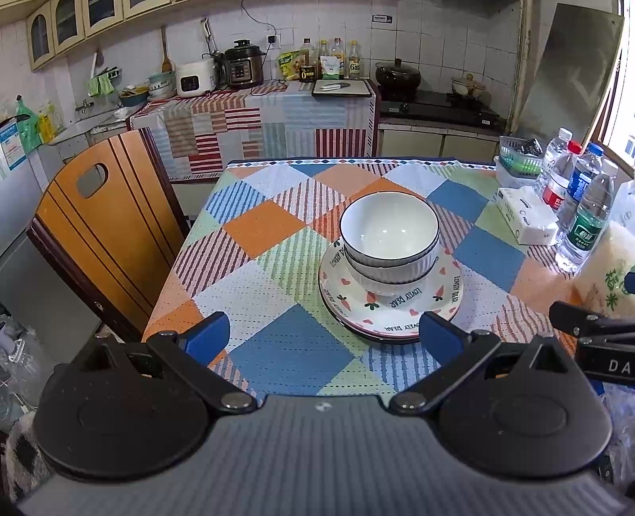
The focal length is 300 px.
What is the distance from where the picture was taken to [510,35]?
1101 millimetres

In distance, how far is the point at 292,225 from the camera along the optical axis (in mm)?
553

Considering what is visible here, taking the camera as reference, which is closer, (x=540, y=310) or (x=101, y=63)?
(x=540, y=310)

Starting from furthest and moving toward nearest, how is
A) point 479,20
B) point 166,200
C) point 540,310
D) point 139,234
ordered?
point 479,20
point 166,200
point 139,234
point 540,310

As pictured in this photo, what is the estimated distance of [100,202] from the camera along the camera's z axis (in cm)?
49.7

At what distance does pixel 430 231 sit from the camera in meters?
0.333

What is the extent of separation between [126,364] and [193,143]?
1605 mm

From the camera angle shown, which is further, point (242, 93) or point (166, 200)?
point (242, 93)

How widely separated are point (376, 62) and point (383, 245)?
158.9 cm

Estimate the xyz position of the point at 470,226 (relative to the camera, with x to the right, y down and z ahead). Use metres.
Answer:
(0.295, -0.034, 0.535)

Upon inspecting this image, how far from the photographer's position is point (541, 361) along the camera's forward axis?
0.070m

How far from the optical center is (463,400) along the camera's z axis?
5.5 cm

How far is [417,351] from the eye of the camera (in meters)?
0.352

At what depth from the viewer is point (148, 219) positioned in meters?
0.639

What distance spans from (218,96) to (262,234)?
119.9 centimetres

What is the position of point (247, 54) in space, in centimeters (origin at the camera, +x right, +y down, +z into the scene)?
(-39.5, -101.9, 132.2)

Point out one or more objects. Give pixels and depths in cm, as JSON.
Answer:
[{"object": "wooden chair", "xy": [99, 222], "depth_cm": 49.2}]

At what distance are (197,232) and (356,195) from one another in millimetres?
337
